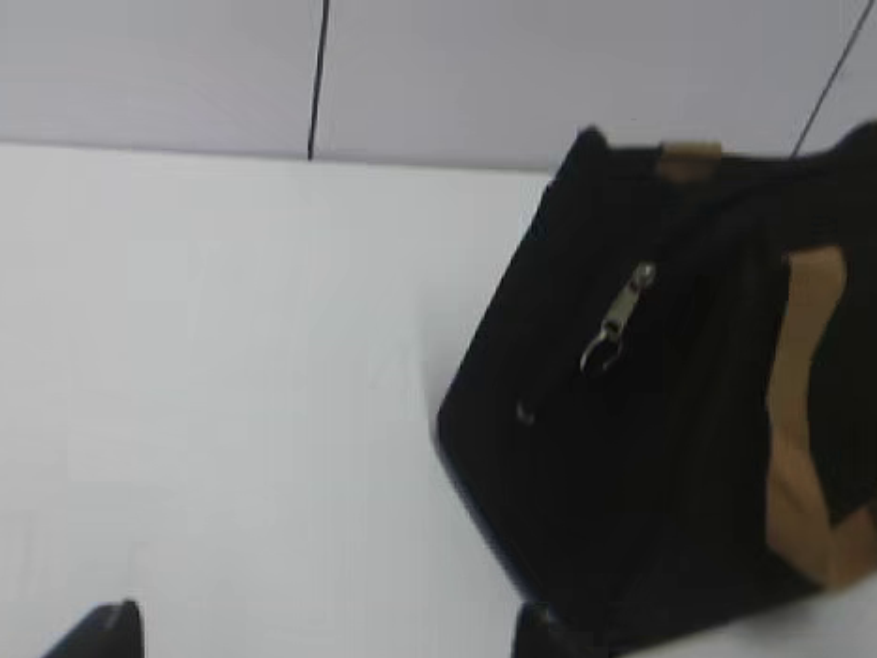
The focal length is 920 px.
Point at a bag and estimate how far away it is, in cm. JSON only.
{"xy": [697, 305], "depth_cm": 33.7}
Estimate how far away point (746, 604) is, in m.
0.416
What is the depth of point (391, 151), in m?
0.729
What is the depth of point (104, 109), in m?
0.700
